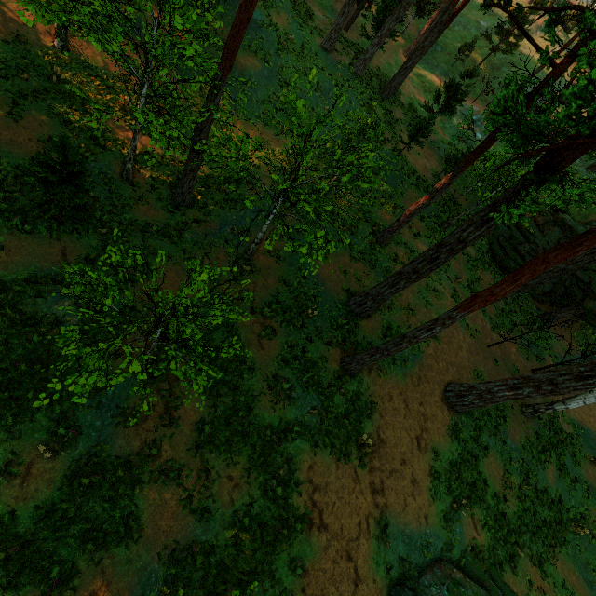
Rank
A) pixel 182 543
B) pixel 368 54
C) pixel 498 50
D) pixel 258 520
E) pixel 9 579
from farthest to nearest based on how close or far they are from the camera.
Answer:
pixel 498 50
pixel 368 54
pixel 258 520
pixel 182 543
pixel 9 579

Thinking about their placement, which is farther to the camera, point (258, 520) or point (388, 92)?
point (388, 92)

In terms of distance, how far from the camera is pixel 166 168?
15117mm

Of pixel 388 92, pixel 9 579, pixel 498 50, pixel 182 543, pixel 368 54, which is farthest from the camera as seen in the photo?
pixel 498 50

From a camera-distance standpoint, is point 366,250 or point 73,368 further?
point 366,250

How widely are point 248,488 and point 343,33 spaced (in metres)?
37.9

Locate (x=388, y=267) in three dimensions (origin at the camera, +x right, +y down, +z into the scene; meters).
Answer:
(5.38, -1.79, 17.67)

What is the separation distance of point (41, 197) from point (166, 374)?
6.77 m

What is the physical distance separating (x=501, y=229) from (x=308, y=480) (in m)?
27.8

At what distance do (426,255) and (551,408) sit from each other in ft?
45.0

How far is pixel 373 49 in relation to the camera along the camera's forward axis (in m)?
23.8

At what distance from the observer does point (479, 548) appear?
12.9m

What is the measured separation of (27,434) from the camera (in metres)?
7.90

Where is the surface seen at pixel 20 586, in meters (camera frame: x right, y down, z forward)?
(-6.21, 6.43, 6.65)

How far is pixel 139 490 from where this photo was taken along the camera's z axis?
8445 millimetres

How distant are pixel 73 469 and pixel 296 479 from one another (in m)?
6.80

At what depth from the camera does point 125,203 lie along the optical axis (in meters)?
12.8

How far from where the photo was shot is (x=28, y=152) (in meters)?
11.4

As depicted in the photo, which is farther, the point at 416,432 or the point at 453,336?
the point at 453,336

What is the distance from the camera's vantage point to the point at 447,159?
2695 cm

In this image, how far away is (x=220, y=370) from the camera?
11.1m

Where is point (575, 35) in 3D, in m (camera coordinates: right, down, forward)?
(27.65, -26.07, 29.64)

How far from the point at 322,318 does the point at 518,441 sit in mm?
13636
